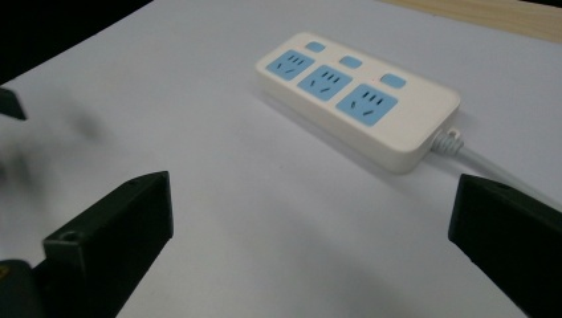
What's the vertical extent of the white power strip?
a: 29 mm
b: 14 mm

a

